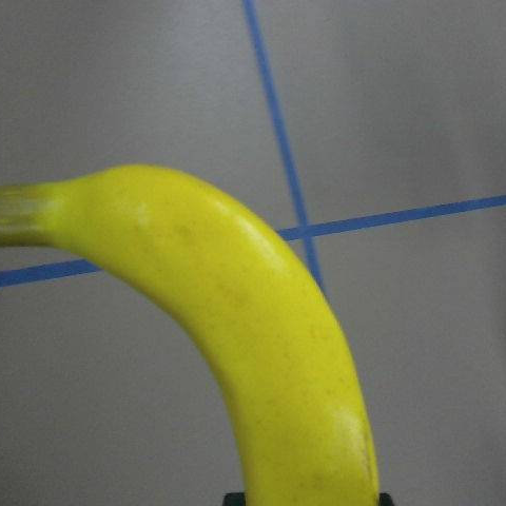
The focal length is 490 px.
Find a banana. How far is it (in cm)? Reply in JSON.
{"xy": [154, 226], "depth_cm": 12.7}
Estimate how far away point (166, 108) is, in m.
0.38
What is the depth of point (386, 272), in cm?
45.5
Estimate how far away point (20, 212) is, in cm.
15.1
